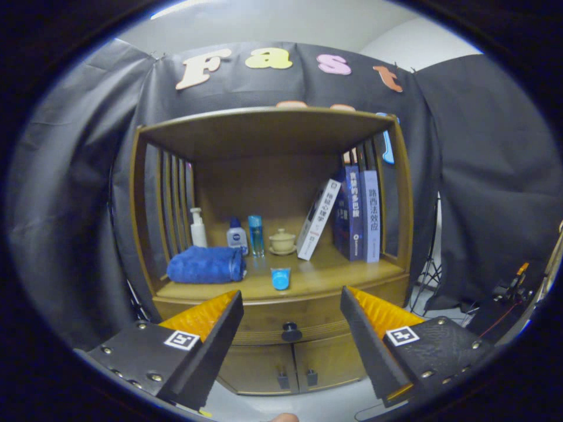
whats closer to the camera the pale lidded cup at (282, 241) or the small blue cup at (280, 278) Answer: small blue cup
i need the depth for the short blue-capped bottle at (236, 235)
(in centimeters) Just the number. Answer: 58.0
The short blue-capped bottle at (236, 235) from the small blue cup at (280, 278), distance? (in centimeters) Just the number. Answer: 29.0
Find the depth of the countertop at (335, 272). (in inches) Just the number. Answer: 15.4
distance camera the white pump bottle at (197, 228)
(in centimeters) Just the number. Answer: 54.0
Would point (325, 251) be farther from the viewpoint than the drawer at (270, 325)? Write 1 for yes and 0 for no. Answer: 1
